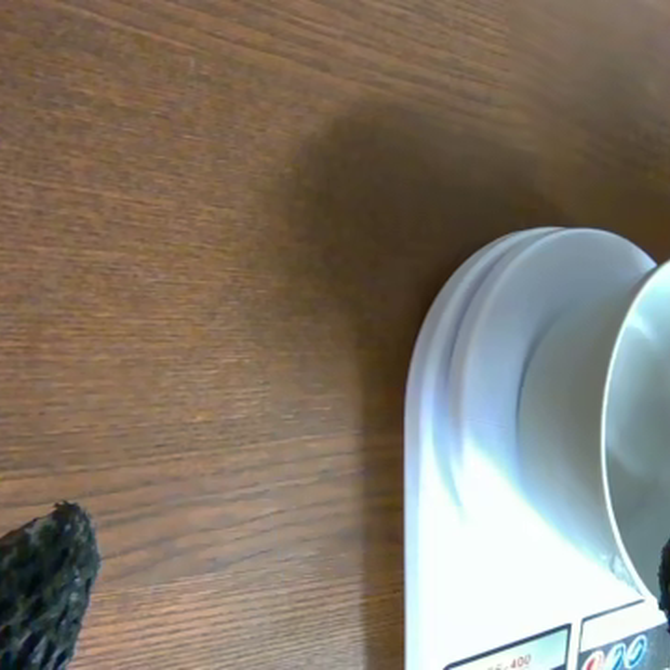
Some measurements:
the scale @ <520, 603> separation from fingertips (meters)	0.158
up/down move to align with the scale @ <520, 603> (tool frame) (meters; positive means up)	-0.120
